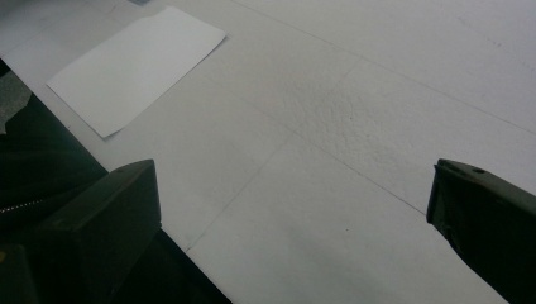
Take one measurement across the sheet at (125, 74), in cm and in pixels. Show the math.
True size ≈ 14.4 cm
Edges: (74, 111), (201, 21)
Apparent size = √((201 - 74)² + (111 - 21)²) = 156 px
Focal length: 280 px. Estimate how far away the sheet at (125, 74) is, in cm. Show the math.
Distance from the camera = focal length · true size / apparent size = 280 · 14.4 / 156 = 25.8 cm
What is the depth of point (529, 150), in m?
0.174
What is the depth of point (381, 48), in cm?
23.1
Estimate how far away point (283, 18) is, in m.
0.264
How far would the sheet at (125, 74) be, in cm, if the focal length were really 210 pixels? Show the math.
Distance from the camera = focal length · true size / apparent size = 210 · 14.4 / 156 = 19.4 cm
